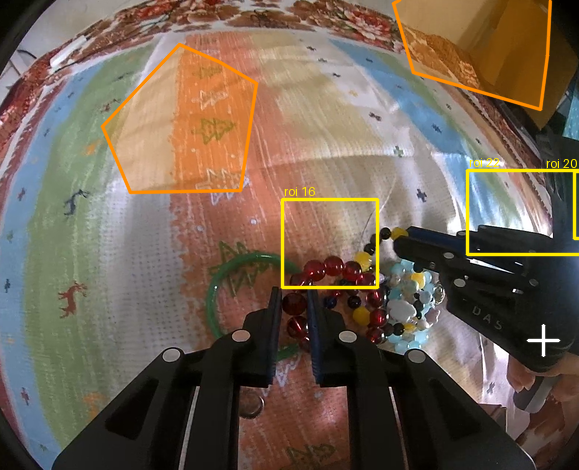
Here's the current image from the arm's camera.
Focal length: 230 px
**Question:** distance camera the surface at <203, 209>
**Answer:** About 6 inches

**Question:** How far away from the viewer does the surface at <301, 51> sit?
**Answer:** About 12 inches

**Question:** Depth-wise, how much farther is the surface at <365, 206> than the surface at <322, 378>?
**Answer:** About 5 inches

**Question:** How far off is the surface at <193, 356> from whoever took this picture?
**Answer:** About 3 inches

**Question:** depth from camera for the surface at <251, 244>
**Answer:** About 6 inches

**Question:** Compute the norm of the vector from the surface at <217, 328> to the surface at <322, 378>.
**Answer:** About 3 inches

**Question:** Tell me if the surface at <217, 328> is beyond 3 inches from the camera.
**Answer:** Yes

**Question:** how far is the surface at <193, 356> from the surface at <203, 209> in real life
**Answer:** About 4 inches

